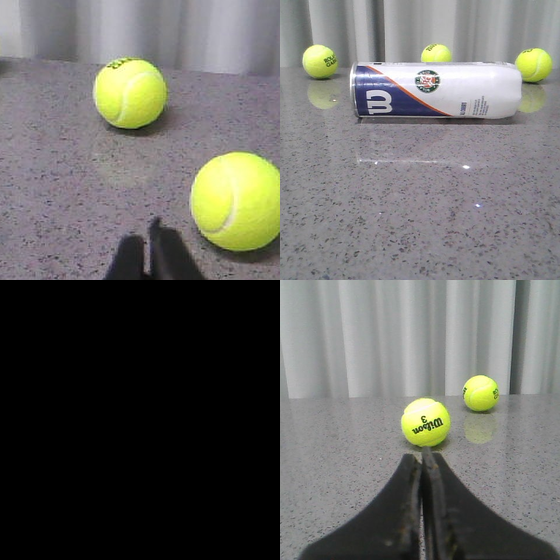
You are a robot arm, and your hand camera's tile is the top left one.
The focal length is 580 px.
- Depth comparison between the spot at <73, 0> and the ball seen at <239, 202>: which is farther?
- the spot at <73, 0>
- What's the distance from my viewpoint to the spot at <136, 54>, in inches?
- 27 in
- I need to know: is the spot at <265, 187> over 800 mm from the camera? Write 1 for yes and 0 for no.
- 0
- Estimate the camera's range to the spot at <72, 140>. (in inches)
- 21 in
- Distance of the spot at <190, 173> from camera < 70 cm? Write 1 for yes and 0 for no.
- 1
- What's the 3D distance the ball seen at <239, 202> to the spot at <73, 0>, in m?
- 0.40 m
